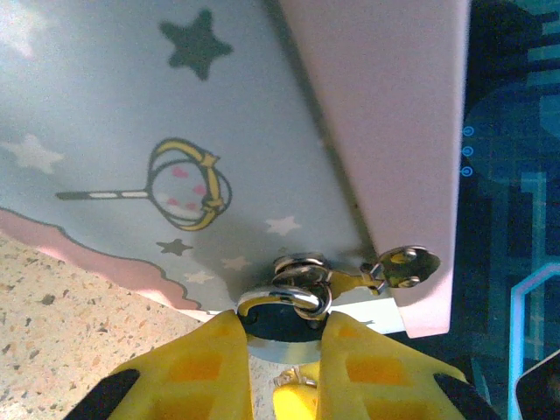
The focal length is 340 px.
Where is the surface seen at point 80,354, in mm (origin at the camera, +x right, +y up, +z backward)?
(-69, -50, -116)

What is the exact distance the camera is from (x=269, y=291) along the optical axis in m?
0.076

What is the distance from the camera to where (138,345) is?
5.45 inches

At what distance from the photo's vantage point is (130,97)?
0.043m

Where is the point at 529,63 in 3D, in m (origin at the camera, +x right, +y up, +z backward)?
(0.423, 0.247, -0.570)

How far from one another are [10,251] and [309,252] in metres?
0.087

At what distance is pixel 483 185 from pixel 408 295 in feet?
1.940

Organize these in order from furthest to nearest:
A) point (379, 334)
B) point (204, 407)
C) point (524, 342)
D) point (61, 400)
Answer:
point (524, 342), point (61, 400), point (379, 334), point (204, 407)

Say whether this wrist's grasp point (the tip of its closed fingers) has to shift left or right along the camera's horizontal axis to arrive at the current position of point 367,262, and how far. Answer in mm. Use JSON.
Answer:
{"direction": "right", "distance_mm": 19}

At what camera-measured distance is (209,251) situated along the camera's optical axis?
0.074 meters

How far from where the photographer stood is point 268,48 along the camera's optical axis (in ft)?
0.123

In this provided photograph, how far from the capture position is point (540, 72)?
1.846 ft

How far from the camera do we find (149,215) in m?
0.063

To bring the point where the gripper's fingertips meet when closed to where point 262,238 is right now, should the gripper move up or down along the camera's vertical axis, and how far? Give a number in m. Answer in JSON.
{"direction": "up", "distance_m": 0.028}

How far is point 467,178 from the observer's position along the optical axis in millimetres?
597

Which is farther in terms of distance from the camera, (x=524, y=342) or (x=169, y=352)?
(x=524, y=342)

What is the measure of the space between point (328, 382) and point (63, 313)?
3.73 inches

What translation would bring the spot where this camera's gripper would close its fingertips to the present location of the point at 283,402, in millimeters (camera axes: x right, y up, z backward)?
(0, -42, -40)

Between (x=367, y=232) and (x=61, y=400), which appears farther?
(x=61, y=400)

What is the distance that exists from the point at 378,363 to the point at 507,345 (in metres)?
0.616

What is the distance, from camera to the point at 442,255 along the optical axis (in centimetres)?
7.2

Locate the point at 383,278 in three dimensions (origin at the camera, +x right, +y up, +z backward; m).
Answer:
(0.025, -0.016, -0.080)

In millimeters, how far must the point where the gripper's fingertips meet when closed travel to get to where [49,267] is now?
77

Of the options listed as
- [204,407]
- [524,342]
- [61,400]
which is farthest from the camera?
[524,342]

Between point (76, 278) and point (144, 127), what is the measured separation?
0.300 ft
